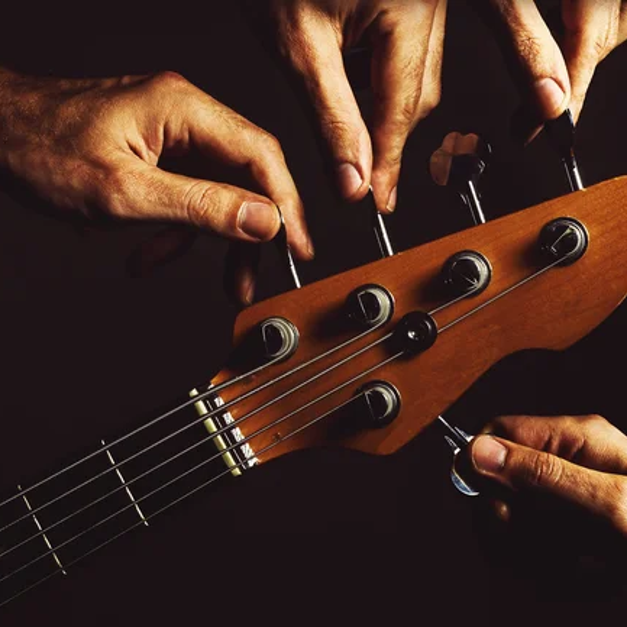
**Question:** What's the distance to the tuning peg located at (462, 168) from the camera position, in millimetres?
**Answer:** 470 mm

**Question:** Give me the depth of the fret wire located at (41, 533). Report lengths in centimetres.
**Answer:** 50 cm

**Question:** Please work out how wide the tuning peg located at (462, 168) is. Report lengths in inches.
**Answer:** 1 in

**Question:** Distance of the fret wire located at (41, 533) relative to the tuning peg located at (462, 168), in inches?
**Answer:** 10 in

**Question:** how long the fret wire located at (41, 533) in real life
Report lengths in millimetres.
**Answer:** 48 mm

